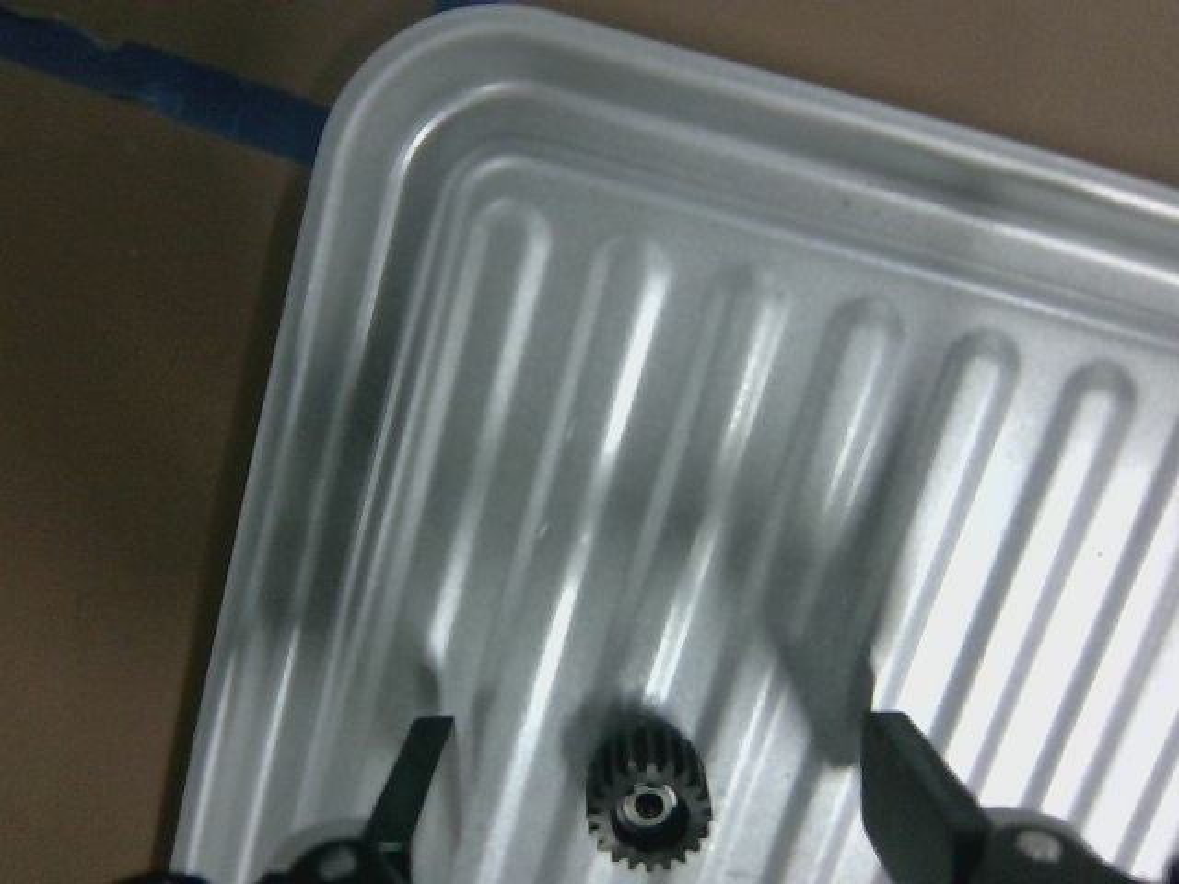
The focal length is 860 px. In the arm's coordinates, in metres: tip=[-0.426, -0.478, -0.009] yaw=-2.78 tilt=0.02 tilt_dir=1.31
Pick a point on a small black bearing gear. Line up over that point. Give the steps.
Small black bearing gear: pixel (649, 809)
Spot straight below the gripper: (656, 752)
Gap right in the picture ≈ -0.002 m
Gap up in the picture ≈ -0.005 m
Picture right, in the arm's axes = (cos(yaw), sin(yaw)) = (cos(-2.78), sin(-2.78)) = (-0.935, -0.354)
Picture up, in the arm's axes = (-sin(yaw), cos(yaw)) = (0.354, -0.935)
Move = gap right * picture right + gap up * picture up = -0.002 * (-0.935, -0.354) + (-0.005) * (0.354, -0.935) = (0.000, 0.005) m
Target = tip + move = (-0.426, -0.478) + (0.000, 0.005) = (-0.426, -0.473) m
Length of the move = sqrt(0.000^2 + 0.005^2) = 0.005 m
Lined up to begin with (within 0.02 m)? 0.005 < 0.02, so yes
